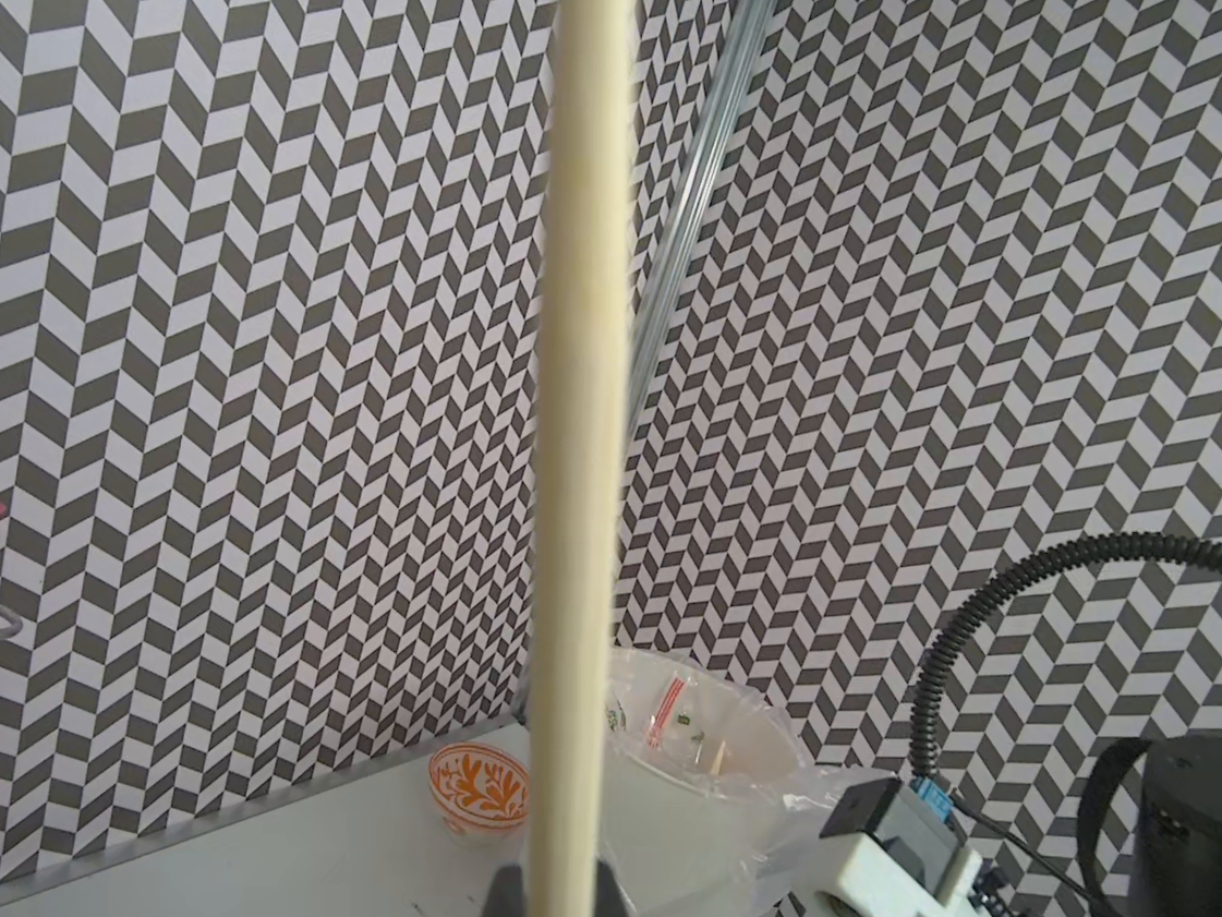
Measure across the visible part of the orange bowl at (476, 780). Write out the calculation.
Real span ≈ 9.3 cm
Edges: (478, 743), (478, 839)
Span in pixels = 839 - 743 = 96 px
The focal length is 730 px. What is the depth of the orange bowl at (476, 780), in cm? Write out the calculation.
Depth = focal length × real span / span in pixels = 730 × 9.3 / 96 = 70.7 cm
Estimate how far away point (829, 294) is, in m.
0.752
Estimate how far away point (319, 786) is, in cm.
72.5
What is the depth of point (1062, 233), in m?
0.636
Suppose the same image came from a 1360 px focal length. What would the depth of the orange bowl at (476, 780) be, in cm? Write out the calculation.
Depth = focal length × real span / span in pixels = 1360 × 9.3 / 96 = 131.8 cm
